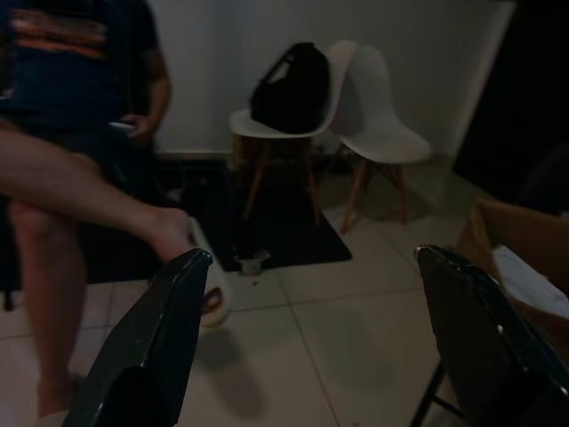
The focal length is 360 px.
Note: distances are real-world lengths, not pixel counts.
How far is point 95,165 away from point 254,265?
60.3 cm

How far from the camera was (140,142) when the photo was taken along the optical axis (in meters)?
0.99

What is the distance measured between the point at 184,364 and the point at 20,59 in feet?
3.68

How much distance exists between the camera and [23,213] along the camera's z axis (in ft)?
2.07

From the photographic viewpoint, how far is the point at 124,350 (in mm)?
68

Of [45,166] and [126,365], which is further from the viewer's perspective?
[45,166]

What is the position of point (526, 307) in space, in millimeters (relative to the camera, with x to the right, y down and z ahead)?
(331, 135, 506)

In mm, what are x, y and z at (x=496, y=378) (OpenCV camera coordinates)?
(41, 33, 71)

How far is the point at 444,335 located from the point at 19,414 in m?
1.03

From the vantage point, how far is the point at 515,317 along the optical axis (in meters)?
0.07

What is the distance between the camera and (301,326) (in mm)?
1098

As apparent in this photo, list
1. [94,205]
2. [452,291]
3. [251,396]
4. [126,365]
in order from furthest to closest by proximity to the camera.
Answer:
[251,396], [94,205], [452,291], [126,365]

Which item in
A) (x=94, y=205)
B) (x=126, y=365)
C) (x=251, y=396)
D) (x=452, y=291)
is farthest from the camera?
(x=251, y=396)

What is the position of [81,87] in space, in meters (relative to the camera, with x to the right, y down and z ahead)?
(-0.523, -0.309, 0.915)

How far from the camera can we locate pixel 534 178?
0.78 m

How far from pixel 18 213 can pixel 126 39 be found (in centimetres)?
57.5

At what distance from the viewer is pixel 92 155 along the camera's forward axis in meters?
0.84

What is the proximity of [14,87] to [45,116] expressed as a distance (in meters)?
0.14

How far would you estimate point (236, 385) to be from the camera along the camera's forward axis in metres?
0.90

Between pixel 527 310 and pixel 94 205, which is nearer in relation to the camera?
pixel 527 310

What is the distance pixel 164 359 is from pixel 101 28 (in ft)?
3.56

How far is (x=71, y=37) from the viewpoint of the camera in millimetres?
905

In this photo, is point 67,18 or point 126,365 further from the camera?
point 67,18
